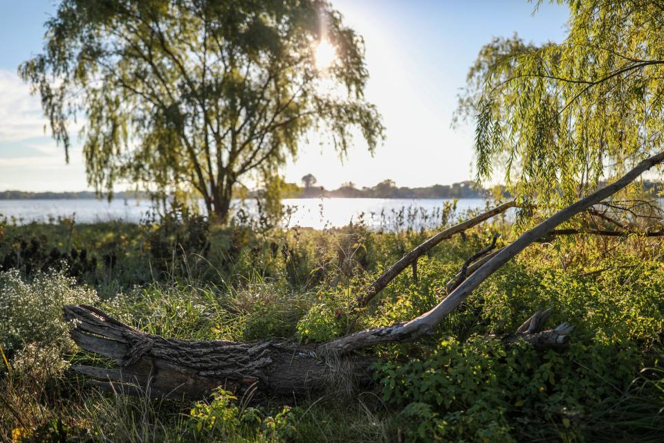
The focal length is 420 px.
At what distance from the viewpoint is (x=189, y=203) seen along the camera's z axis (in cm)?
1496

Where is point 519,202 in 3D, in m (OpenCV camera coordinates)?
(1.76, -0.18, 3.97)

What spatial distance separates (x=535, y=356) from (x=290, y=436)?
1685 mm

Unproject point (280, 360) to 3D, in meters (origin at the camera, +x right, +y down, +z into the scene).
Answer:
(-0.41, 1.10, 3.37)

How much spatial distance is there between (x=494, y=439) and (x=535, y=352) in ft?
2.73

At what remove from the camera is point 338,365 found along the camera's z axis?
3.22 meters

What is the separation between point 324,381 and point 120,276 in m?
5.06

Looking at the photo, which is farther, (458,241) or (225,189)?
(225,189)

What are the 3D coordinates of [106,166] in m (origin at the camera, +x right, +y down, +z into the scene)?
(-6.75, -1.65, 12.68)

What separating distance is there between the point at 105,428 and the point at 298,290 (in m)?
3.06

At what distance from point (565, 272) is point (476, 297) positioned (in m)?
0.94

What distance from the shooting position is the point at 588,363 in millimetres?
2832

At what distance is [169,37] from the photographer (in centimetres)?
1348

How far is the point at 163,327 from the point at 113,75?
11.2m

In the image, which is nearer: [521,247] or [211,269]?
[521,247]

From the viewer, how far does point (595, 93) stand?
3.84 meters

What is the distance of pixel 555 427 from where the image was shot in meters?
2.43

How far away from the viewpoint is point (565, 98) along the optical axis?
3.82 metres

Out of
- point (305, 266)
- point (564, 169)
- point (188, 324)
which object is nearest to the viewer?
point (564, 169)

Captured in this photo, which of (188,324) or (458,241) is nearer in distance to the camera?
(188,324)

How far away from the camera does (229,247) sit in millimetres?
7852

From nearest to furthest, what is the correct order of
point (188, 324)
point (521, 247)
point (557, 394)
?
1. point (557, 394)
2. point (521, 247)
3. point (188, 324)

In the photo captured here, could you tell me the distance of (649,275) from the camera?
3.76 m
